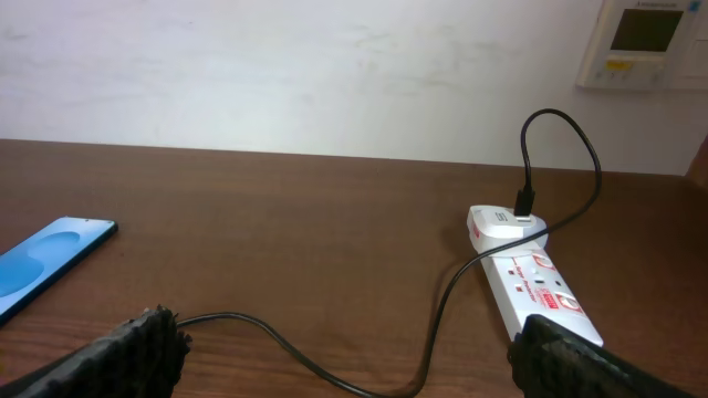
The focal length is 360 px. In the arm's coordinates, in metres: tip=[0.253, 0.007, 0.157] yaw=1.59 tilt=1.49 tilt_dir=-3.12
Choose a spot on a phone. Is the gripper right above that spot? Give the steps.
Phone: at (35, 263)
Where the gripper would land: below the image
Error right in the image: about -0.307 m
Error up in the image: about 0.205 m
Image right, in the arm's axes = (cos(yaw), sin(yaw)) = (cos(1.59), sin(1.59)) = (-0.019, 1.000)
Image up, in the arm's axes = (-sin(yaw), cos(yaw)) = (-1.000, -0.019)
Move = error right * image right + error up * image up = -0.307 * (-0.019, 1.000) + 0.205 * (-1.000, -0.019) = (-0.199, -0.311) m
Goal = tip + move = (0.253, 0.007) + (-0.199, -0.311) = (0.054, -0.304) m
Length of the move = sqrt((-0.199)^2 + (-0.311)^2) = 0.369 m
Lined up (within 0.02 m)? 0.369 >= 0.02, so no
